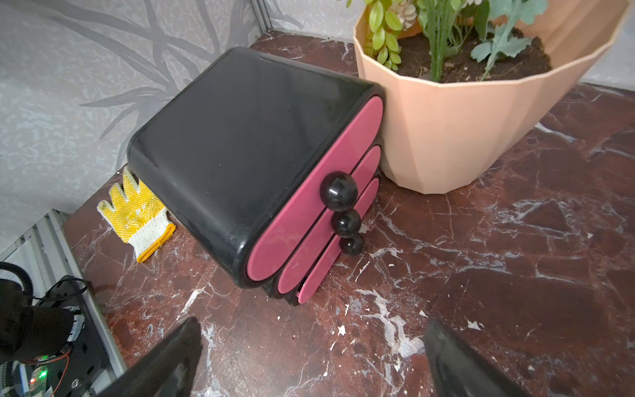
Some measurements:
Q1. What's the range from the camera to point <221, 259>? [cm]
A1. 15.5 cm

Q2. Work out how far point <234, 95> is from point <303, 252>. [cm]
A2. 15.7 cm

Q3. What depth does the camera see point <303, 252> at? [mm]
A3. 212 mm

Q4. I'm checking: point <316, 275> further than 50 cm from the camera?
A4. no

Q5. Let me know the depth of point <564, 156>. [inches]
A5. 11.7 in

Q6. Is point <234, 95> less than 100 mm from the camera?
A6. no

